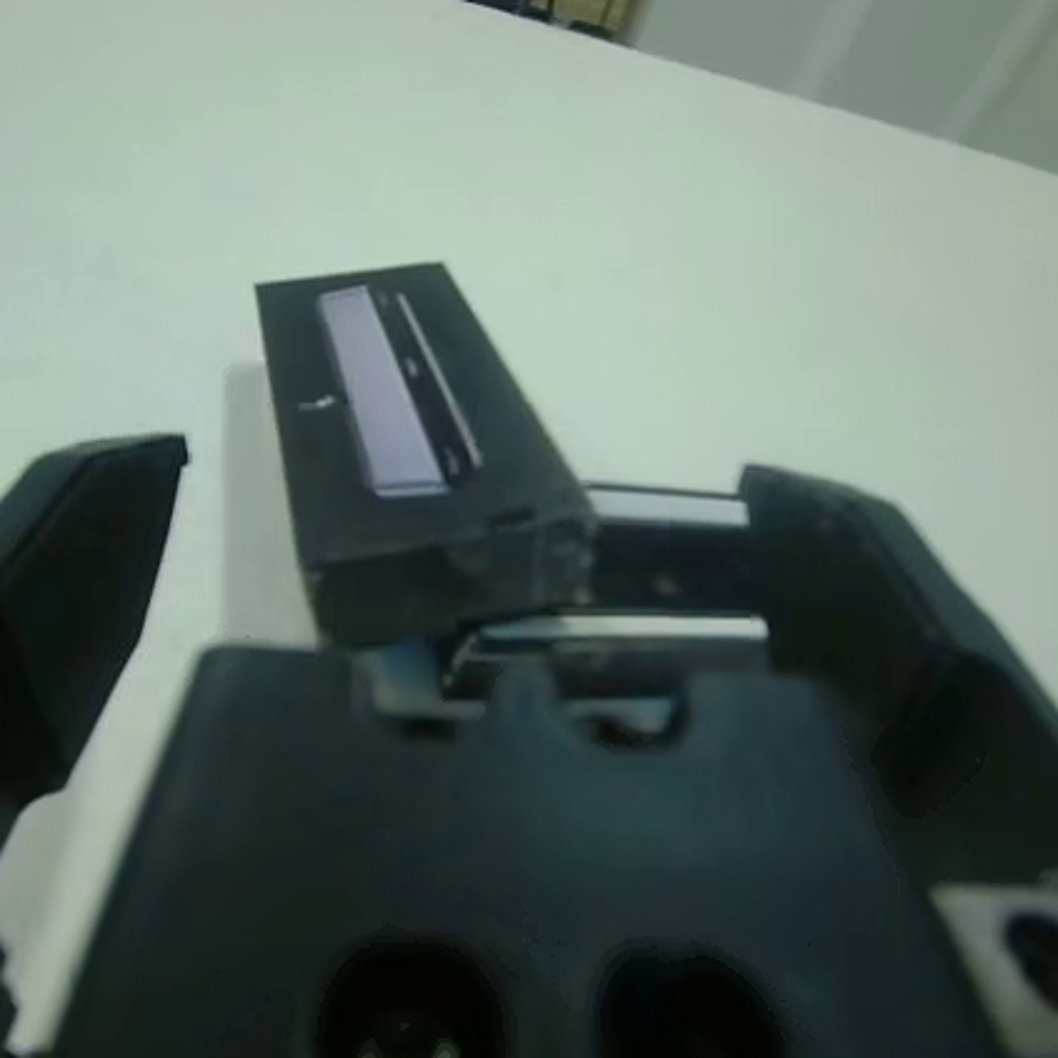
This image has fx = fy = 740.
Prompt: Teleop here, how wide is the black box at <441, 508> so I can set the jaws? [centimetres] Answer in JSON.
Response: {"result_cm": 5.3}

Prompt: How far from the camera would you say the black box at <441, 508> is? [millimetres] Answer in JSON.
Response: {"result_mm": 137}

